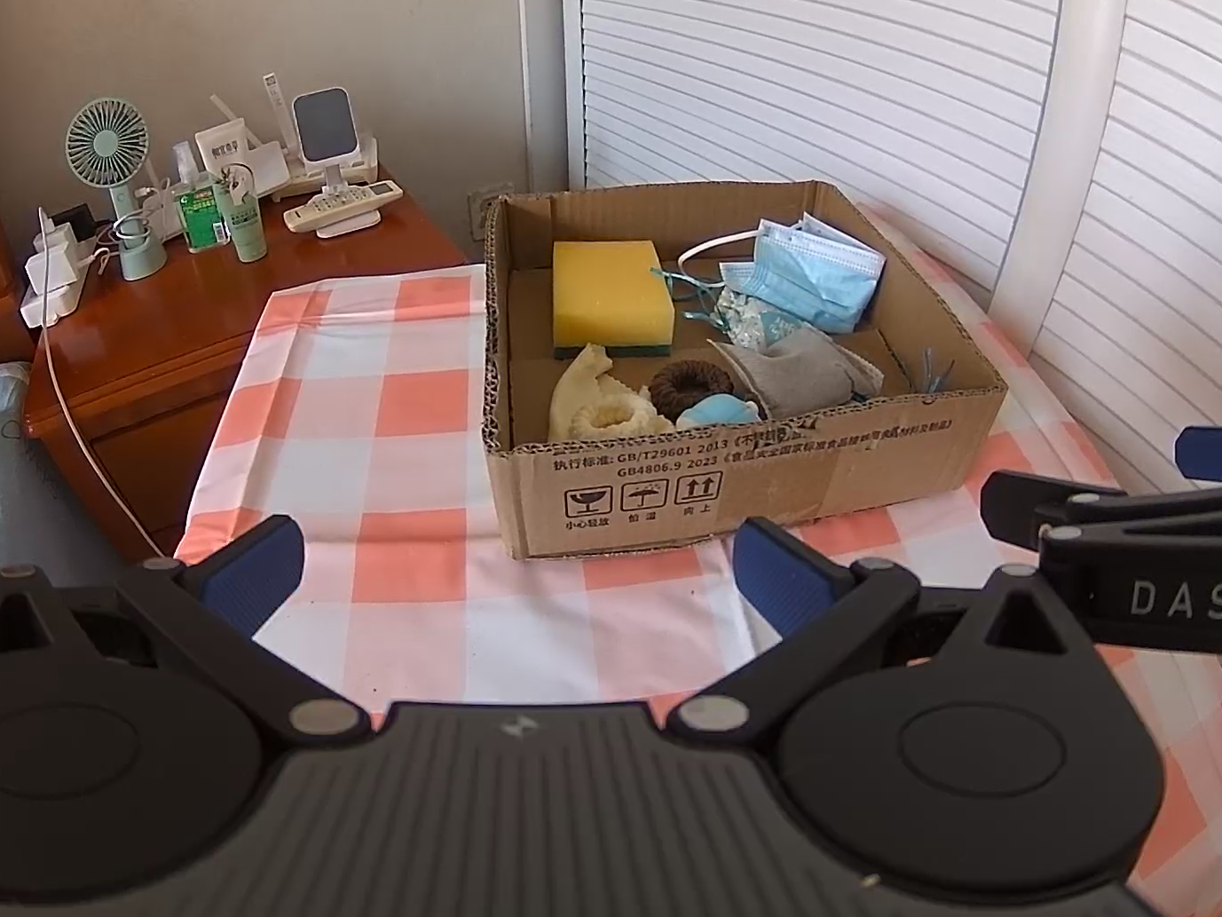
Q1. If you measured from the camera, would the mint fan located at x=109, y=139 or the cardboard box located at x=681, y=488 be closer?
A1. the cardboard box

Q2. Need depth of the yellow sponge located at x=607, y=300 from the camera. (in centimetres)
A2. 37.7 cm

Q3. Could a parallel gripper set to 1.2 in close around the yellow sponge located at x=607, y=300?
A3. nope

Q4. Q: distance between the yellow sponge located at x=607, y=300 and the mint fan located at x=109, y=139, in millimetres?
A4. 582 mm

